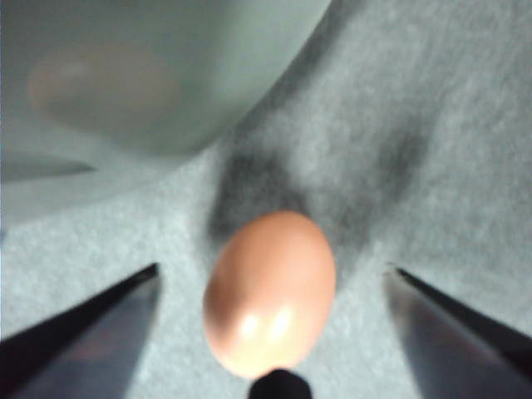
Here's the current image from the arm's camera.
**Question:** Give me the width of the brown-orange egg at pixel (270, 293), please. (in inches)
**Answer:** 1.6

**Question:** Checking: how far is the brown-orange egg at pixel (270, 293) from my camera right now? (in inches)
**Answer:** 4.6

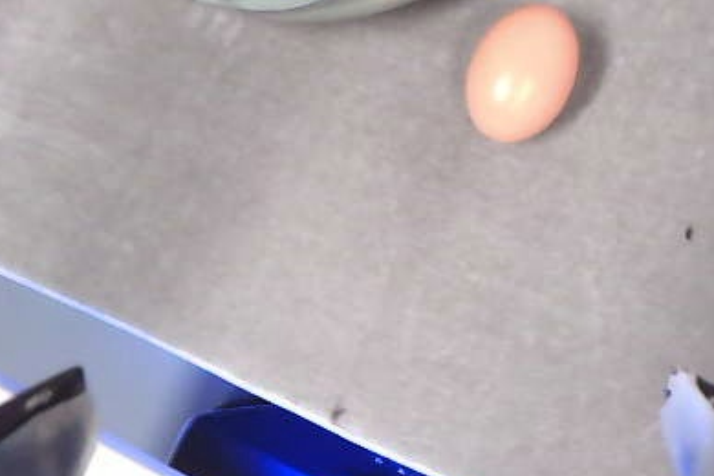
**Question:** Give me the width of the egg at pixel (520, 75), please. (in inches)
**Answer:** 1.7

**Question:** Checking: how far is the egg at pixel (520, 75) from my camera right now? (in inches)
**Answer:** 13.0

